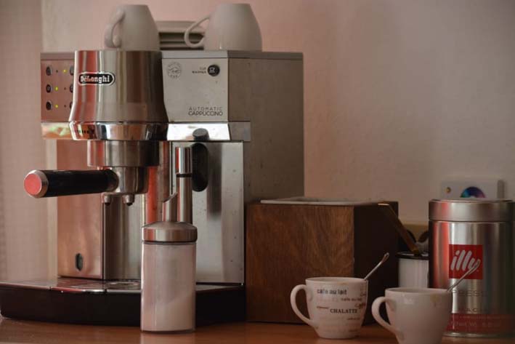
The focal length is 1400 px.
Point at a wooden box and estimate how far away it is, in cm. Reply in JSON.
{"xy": [314, 253], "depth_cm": 151.5}
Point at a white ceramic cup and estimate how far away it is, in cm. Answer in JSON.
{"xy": [229, 29], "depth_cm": 162.9}
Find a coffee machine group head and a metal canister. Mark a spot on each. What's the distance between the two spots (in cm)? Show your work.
Coffee machine group head: at (112, 126), depth ~ 153.2 cm
Metal canister: at (463, 251), depth ~ 145.0 cm
Difference across the image ~ 39.5 cm
Depth difference = 153.2 - 145.0 = 8.2 cm
Straight-line distance = sqrt(difference across the image**2 + depth difference**2) = sqrt(39.5**2 + 8.2**2) = 40.3 cm
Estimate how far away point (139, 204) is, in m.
1.625
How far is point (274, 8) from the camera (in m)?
1.868
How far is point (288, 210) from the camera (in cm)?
153.3
